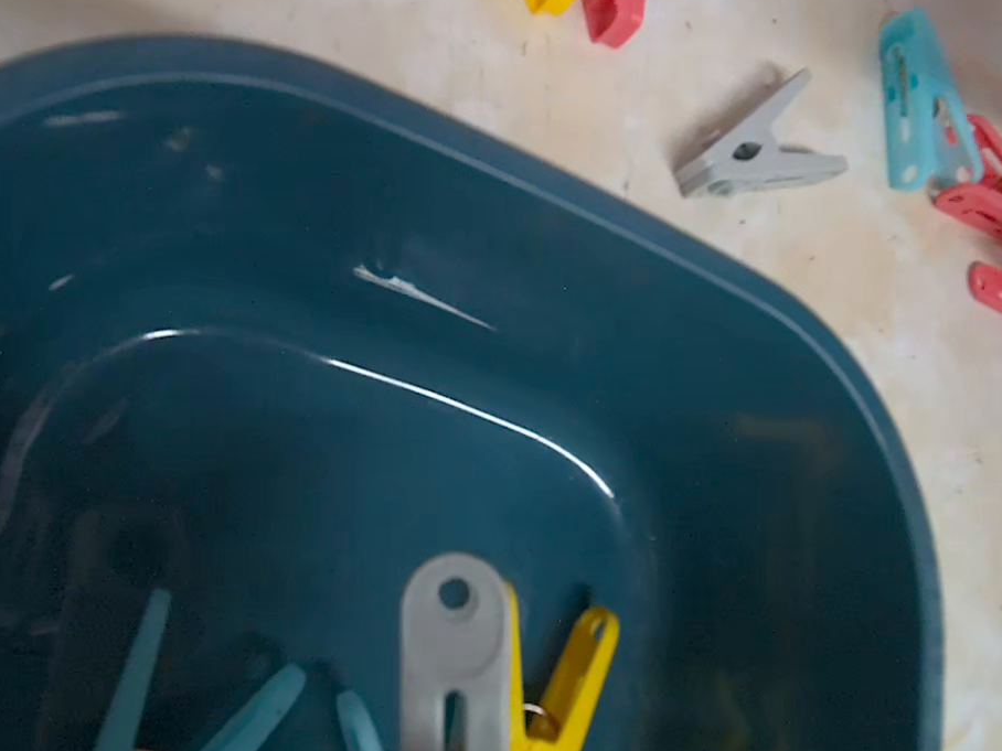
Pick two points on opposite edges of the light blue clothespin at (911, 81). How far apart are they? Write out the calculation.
Physical span ≈ 5.4 cm
Edges: (894, 17), (940, 188)
Span in the image = √((940 − 894)² + (188 − 17)²) = 177 px
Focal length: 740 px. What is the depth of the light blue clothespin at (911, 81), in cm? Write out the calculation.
Depth = focal length × physical span / span in the image = 740 × 5.4 / 177 = 22.6 cm
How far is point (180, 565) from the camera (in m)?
0.136
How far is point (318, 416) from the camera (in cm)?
14.8
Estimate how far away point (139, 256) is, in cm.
12.2
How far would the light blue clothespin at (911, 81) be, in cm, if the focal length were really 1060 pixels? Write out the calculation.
Depth = focal length × physical span / span in the image = 1060 × 5.4 / 177 = 32.3 cm
